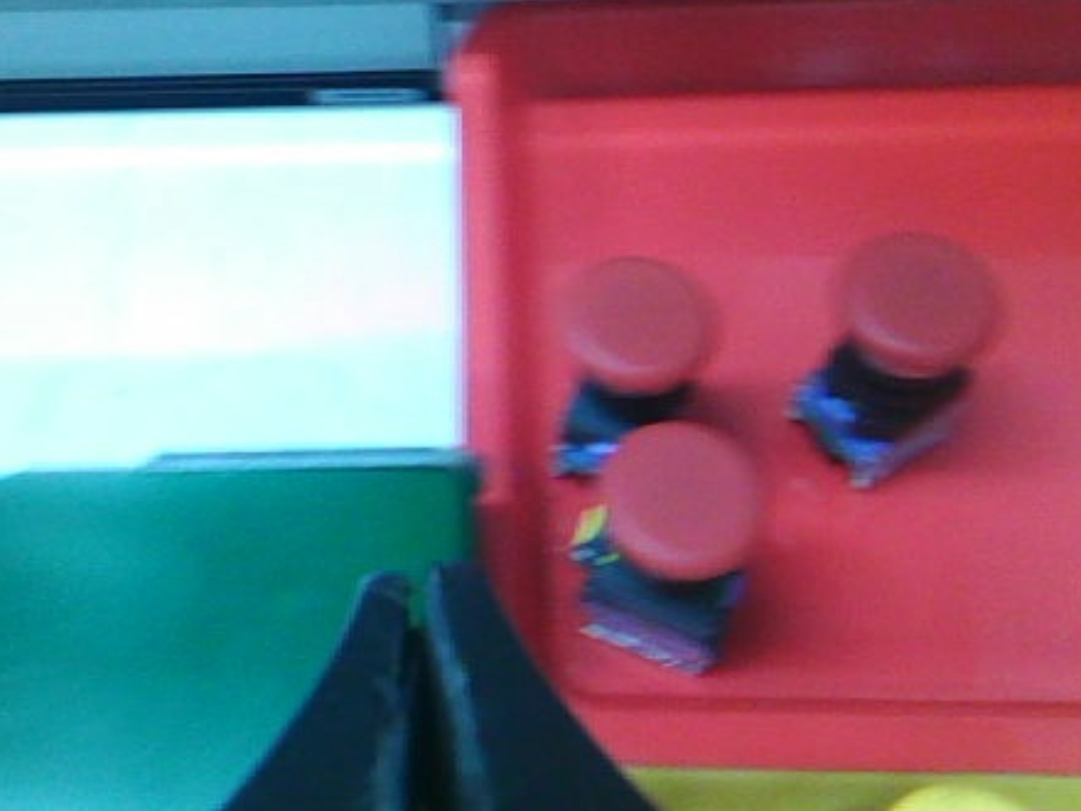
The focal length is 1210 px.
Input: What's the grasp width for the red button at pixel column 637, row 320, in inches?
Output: 1.4 inches
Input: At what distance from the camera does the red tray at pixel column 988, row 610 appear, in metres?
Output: 0.329 metres
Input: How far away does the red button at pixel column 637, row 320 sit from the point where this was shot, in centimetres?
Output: 29.6 centimetres
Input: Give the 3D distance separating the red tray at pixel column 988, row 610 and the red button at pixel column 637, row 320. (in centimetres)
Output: 13.1 centimetres
